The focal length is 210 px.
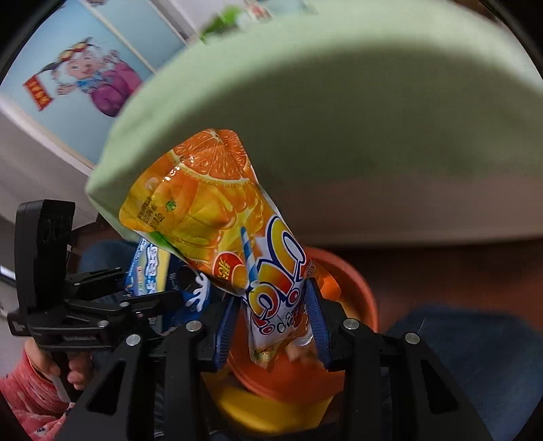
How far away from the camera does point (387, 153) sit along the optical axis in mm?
167

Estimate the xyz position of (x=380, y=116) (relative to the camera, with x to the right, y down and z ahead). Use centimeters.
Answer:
(8.6, -9.6, 13.2)

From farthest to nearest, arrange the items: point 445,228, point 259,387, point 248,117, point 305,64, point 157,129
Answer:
point 445,228 > point 259,387 > point 157,129 > point 248,117 > point 305,64

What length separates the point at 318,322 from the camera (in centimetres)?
8.4

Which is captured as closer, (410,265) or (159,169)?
(159,169)

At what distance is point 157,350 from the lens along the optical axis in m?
0.064

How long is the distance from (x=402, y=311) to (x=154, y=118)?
2.018 feet

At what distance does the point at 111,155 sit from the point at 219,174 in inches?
13.67

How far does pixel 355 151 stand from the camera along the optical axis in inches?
6.95

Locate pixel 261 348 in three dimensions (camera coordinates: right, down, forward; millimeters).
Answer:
(-7, 64, 106)

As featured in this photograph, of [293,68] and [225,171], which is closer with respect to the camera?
[225,171]

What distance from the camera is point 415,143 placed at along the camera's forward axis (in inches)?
5.72

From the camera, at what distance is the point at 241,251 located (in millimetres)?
90

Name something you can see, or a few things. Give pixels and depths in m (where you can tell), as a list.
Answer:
- orange juice pouch (210, 210): 0.082 m
- carton (149, 267): 0.163 m
- orange bin (356, 288)
- cartoon (95, 84)
- green wrapper (221, 20)

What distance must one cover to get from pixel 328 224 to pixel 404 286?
0.289 meters

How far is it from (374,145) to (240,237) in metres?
0.154

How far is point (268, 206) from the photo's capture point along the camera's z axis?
0.100 metres

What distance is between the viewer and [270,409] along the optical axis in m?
0.270
